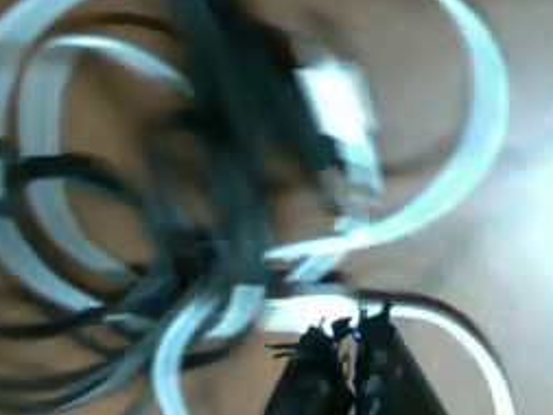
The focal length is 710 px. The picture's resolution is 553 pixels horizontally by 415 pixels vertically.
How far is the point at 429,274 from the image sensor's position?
17.3cm

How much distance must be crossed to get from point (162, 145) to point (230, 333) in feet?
0.190

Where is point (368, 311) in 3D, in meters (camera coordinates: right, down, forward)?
(0.024, 0.026, 0.185)

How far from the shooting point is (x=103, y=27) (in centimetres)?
17.4

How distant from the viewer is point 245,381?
21.2cm

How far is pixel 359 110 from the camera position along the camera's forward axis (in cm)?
15.9

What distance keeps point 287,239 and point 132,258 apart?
0.162 feet

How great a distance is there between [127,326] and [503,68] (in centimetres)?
13.5

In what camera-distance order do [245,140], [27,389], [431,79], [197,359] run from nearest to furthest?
[431,79]
[245,140]
[197,359]
[27,389]

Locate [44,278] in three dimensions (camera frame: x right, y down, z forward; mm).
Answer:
(-69, 21, 222)

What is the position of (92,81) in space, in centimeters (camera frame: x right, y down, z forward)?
(-4.6, -3.2, 18.2)

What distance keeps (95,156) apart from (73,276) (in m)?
0.043

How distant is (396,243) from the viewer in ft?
0.566

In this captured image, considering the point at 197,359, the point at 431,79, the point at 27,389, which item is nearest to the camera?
the point at 431,79

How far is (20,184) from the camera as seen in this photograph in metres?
0.208

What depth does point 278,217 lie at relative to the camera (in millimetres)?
181

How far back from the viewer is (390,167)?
0.163 metres

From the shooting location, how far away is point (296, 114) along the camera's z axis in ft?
0.543

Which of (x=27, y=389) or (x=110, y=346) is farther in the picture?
(x=27, y=389)

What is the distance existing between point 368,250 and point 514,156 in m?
0.044

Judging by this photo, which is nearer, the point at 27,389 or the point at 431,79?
the point at 431,79

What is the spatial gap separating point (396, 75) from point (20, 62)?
100mm

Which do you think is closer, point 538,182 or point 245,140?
point 538,182
